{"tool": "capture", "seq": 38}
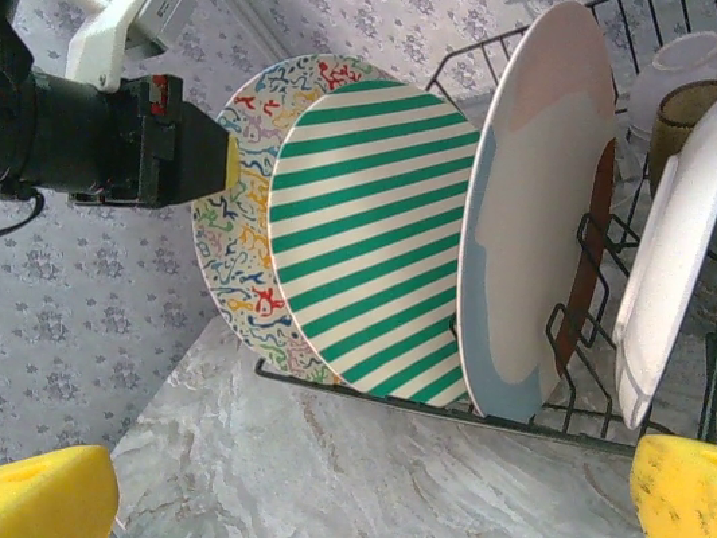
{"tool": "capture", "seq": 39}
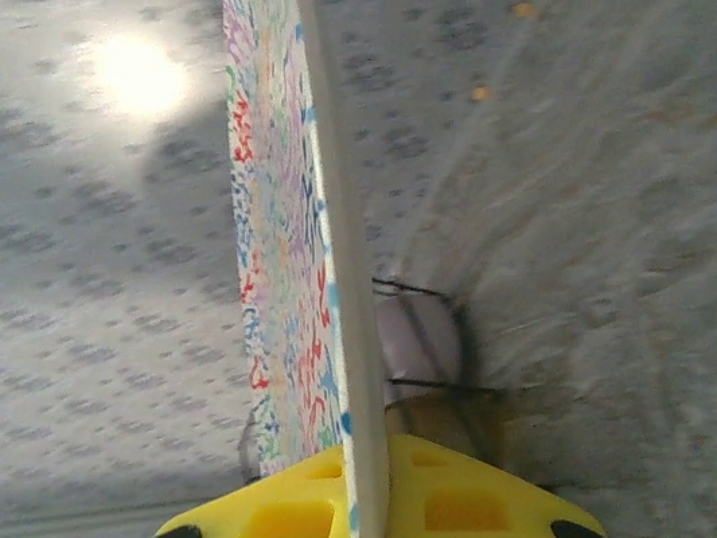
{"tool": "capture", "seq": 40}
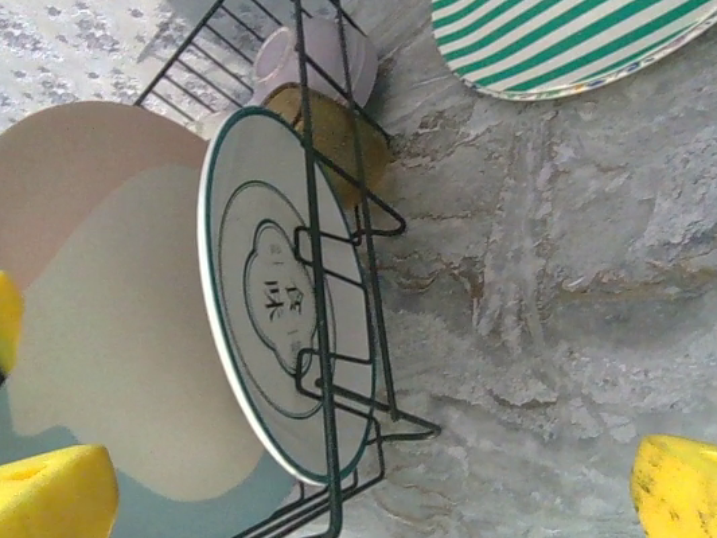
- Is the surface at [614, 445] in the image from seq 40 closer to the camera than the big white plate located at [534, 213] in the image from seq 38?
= Yes.
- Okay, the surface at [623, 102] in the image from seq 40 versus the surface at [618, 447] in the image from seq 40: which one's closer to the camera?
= surface at [618, 447] in the image from seq 40
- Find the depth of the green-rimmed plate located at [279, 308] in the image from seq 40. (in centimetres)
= 27.5
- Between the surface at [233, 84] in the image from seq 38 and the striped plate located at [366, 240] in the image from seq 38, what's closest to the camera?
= striped plate located at [366, 240] in the image from seq 38
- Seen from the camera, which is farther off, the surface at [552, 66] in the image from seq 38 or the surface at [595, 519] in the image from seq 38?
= surface at [595, 519] in the image from seq 38
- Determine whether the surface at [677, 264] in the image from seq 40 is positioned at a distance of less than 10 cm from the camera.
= No.
